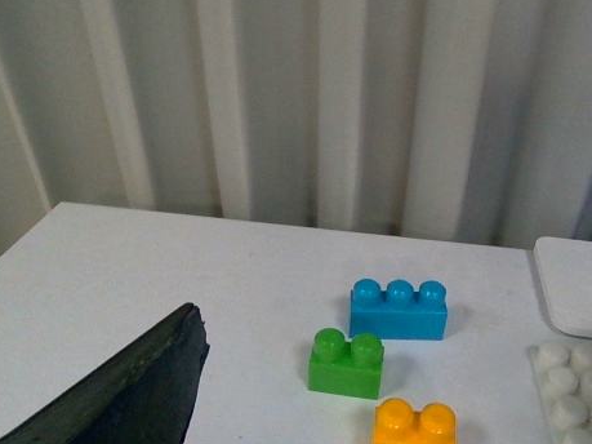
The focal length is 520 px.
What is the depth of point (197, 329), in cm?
9.6
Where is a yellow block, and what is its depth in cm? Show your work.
Pixel: (412, 442)
Edge pixels: (372, 431), (456, 442)
Apparent span = √((456 − 372)² + (442 − 431)²) = 85 px
Actual span ≈ 6.2 cm
Distance from the camera = focal length × actual span / apparent span = 520 × 6.2 / 85 = 37.9 cm
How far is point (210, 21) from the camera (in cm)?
58.8
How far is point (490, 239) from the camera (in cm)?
75.8
